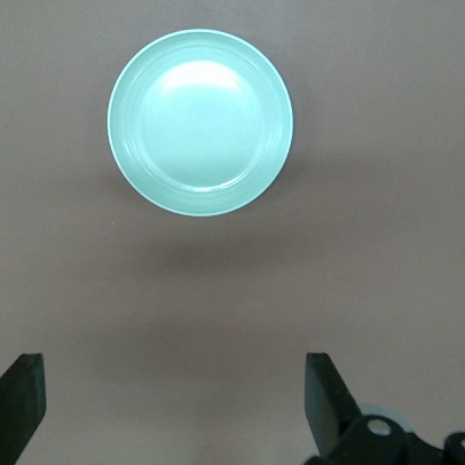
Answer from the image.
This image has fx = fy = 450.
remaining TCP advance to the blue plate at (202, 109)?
Roughly 0.334 metres ahead of the tips.

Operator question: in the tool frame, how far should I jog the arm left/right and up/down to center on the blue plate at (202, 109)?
It's 0.008 metres to the right and 0.127 metres up.

